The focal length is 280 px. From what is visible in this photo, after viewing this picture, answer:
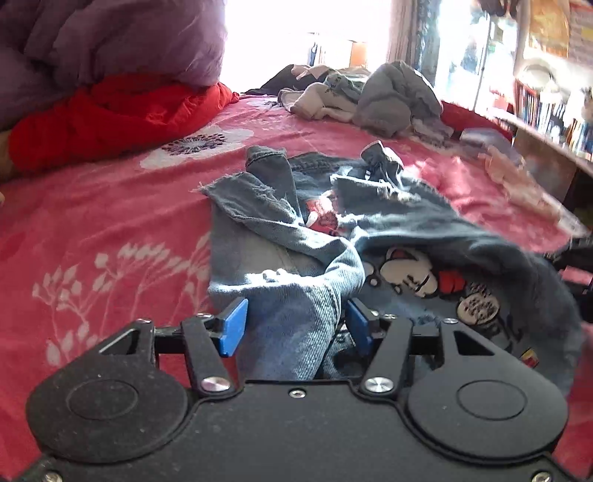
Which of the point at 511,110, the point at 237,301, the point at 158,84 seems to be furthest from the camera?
the point at 511,110

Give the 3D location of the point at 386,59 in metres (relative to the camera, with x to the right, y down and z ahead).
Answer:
(0.719, -1.481, 1.831)

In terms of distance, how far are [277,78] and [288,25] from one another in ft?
7.911

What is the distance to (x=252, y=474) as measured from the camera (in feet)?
0.117

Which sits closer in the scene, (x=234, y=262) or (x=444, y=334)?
(x=444, y=334)

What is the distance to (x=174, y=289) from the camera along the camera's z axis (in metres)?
0.198

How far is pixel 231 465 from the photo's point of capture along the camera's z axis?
37mm

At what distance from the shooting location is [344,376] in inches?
5.82

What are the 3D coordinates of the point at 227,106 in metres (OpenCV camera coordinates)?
(-0.206, -0.388, 0.719)

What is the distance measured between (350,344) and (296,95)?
771 millimetres

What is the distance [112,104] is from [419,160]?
58.8 centimetres

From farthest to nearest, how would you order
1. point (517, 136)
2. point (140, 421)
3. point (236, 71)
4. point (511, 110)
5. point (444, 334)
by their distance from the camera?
point (236, 71) > point (511, 110) > point (517, 136) > point (444, 334) > point (140, 421)

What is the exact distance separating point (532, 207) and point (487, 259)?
0.333 metres

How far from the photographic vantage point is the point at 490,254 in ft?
0.647

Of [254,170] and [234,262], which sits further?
[254,170]

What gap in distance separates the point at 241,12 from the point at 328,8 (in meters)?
1.047

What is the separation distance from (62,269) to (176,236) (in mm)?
126

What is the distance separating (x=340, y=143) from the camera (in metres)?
0.486

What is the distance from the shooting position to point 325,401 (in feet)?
0.189

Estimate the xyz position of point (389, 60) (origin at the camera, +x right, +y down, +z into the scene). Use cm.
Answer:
(75.3, -147.6, 183.8)

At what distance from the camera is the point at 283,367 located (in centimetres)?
11.9

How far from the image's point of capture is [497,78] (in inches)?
49.26

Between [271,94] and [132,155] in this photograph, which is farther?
[271,94]
